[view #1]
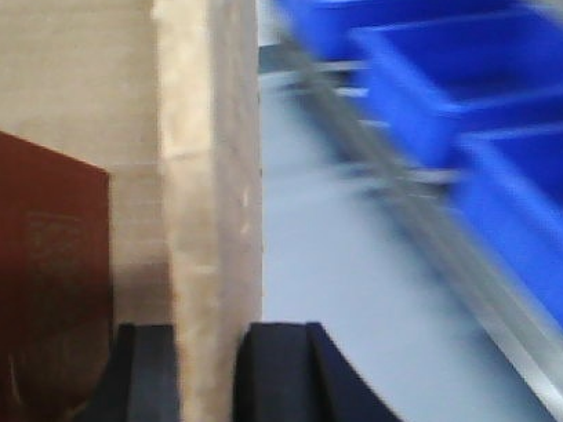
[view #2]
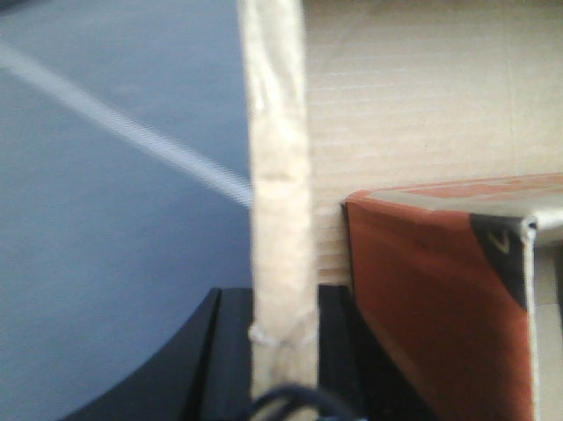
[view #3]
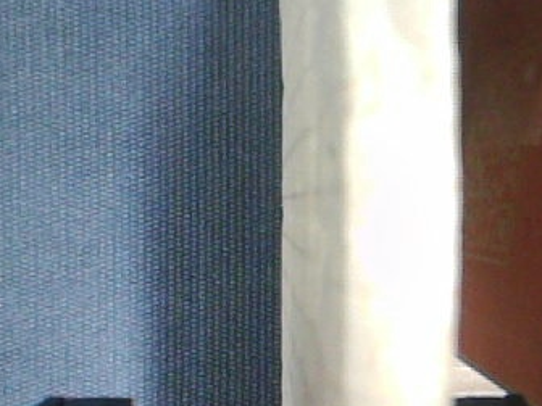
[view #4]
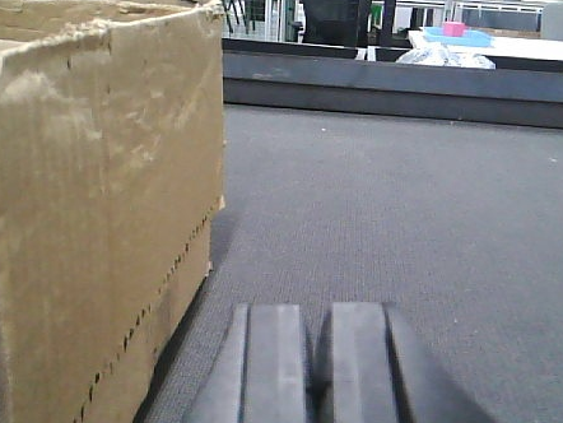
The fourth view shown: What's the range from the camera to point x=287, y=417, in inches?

3.2 inches.

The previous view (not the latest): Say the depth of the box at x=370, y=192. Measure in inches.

2.8 inches.

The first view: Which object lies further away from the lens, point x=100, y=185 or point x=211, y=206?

Point x=100, y=185.

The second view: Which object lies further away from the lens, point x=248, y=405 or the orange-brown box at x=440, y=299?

The orange-brown box at x=440, y=299.

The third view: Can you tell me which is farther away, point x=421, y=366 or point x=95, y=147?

Point x=95, y=147.

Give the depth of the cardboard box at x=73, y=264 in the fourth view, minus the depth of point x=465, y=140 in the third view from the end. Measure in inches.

-1.4 inches.

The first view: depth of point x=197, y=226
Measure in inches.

3.2 inches.

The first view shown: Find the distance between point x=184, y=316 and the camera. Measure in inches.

3.3 inches.

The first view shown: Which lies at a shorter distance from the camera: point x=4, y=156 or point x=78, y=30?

Point x=4, y=156.

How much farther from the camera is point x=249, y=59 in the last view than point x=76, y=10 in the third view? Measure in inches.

32.3 inches.

